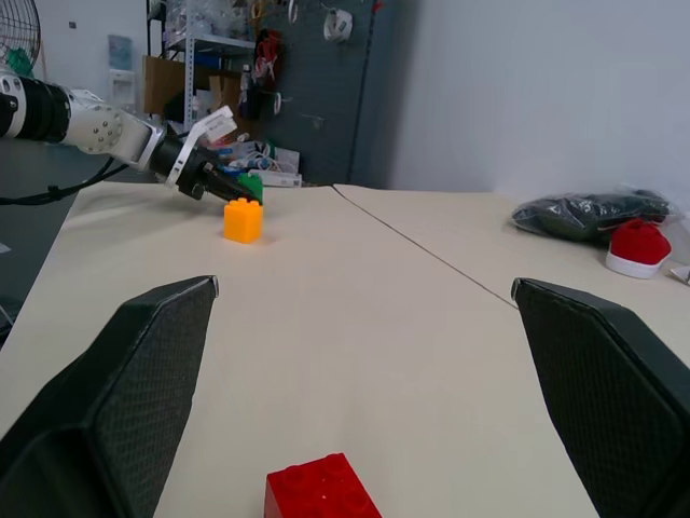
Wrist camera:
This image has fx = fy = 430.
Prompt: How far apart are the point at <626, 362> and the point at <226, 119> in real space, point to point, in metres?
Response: 0.507 metres.

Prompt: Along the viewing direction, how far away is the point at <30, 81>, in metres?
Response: 0.394 metres.

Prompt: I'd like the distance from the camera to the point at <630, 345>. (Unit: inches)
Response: 2.6 inches.

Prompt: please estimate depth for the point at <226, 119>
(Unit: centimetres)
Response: 50.4 centimetres.

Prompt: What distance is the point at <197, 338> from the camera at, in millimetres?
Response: 88 millimetres.

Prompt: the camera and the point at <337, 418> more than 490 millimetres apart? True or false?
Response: False.

